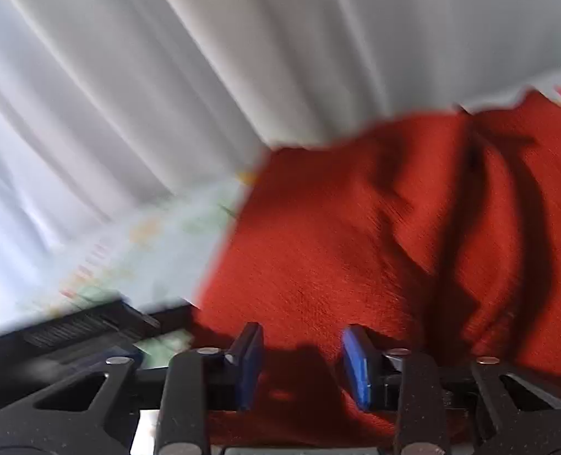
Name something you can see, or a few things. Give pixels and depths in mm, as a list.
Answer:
- garment [489, 249]: 149 mm

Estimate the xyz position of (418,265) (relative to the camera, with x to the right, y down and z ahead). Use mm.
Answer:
(53, 15, 152)

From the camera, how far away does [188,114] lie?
45.6 centimetres

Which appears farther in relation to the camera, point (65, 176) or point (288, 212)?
point (65, 176)

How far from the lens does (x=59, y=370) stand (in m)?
0.138

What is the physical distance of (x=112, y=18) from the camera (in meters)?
0.381

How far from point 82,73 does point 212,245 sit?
0.284 m

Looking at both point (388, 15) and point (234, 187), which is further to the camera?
point (234, 187)

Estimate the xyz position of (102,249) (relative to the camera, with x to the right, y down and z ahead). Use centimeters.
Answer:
(-24.9, 3.0, 53.2)

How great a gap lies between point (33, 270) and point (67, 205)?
0.646ft

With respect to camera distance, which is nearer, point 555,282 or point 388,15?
point 555,282

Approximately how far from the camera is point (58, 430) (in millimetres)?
56

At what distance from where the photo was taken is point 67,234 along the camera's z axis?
70.3 centimetres

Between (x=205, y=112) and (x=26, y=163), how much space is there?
1.218 ft

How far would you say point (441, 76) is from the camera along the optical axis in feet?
1.161

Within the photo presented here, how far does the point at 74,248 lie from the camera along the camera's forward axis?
2.069 ft

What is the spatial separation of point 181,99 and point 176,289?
222 millimetres

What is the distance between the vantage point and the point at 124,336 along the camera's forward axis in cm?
16.3
